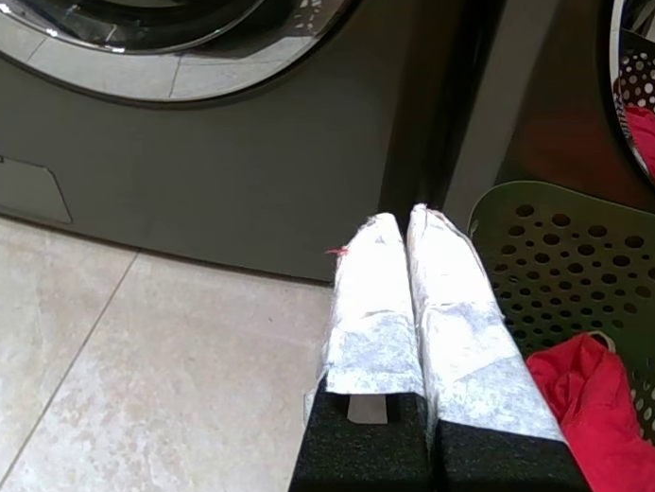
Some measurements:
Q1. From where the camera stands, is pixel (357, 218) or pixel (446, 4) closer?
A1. pixel (446, 4)

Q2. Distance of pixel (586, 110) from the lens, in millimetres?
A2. 564 mm

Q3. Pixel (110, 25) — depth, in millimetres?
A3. 652 mm

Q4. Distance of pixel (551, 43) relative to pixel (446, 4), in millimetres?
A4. 106 mm

